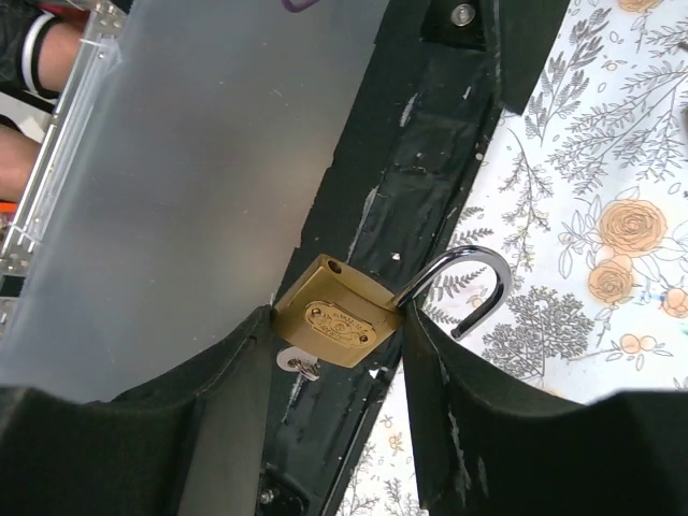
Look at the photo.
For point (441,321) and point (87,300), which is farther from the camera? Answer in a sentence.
As for point (441,321) and point (87,300), the farther away is point (87,300).
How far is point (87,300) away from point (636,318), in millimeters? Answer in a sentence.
As the crow flies, point (87,300) to point (636,318) is 560 mm.
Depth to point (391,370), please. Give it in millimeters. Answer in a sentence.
The camera sees point (391,370) at a depth of 345 mm.
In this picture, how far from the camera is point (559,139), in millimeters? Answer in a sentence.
In this image, the depth of point (559,139) is roughly 316 mm.
